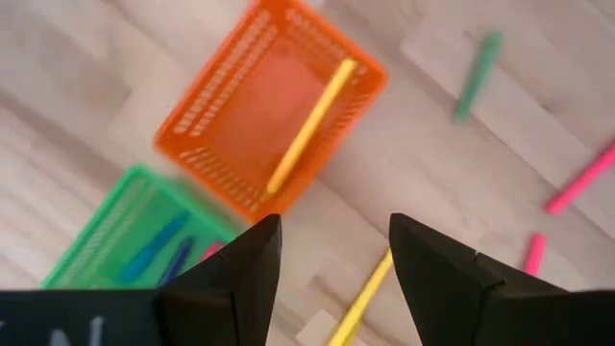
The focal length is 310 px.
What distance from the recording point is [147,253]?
30.0 cm

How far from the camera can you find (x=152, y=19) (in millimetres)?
287

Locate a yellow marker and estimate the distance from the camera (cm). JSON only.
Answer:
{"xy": [360, 303], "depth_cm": 30.2}

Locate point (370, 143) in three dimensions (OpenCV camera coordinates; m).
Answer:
(0.056, -0.030, 0.290)

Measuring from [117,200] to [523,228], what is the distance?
1.213 feet

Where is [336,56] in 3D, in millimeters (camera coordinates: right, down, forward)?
(22, -98, 255)

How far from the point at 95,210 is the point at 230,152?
5.81 inches

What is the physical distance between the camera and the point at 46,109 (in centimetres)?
29.6

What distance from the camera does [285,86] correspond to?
0.944ft

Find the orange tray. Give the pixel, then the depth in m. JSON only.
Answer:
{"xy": [274, 106], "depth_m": 0.289}

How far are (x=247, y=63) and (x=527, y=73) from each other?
0.254m

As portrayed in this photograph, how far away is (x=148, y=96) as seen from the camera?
0.962 feet

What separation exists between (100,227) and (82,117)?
11.7 cm

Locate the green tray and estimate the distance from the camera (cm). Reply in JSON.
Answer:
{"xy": [126, 235], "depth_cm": 29.6}

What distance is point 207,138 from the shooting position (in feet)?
0.953

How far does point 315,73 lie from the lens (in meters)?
0.286

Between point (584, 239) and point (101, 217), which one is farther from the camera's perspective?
point (584, 239)

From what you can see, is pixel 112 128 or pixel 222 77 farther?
pixel 112 128

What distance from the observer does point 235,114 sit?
11.41 inches
